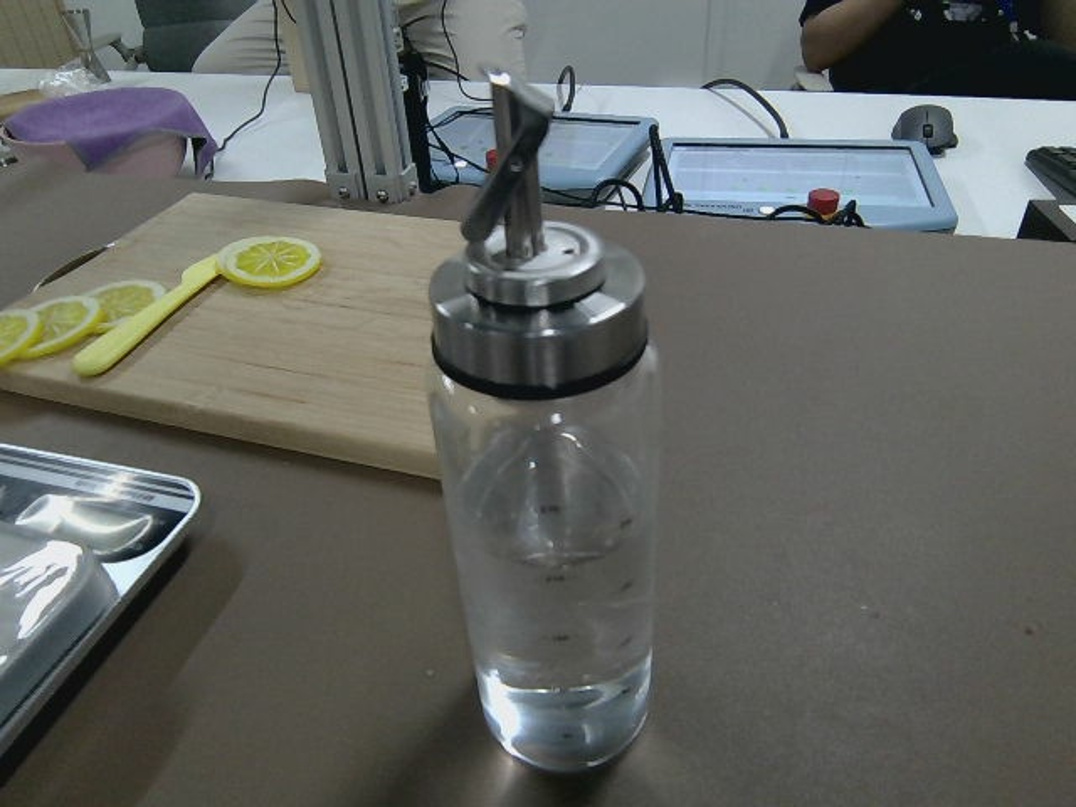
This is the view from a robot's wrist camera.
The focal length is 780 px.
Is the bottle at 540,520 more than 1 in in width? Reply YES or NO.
YES
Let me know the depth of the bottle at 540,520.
roughly 0.189 m
